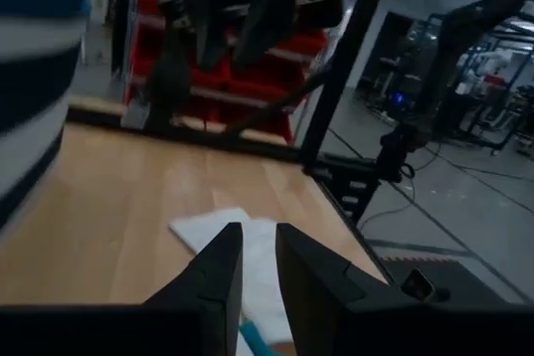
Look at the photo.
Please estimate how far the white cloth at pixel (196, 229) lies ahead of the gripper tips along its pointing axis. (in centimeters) The remaining forward travel before the fingers are even with the white cloth at pixel (196, 229) is 30.5 centimeters.
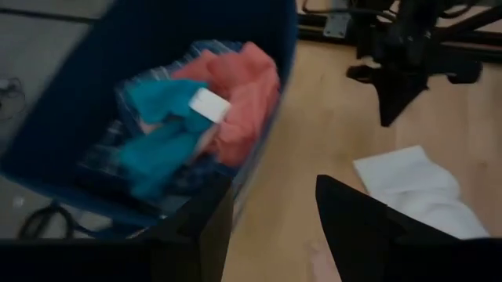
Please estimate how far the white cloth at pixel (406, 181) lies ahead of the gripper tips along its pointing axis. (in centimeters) The remaining forward travel before the fingers are even with the white cloth at pixel (406, 181) is 31.2 centimeters.
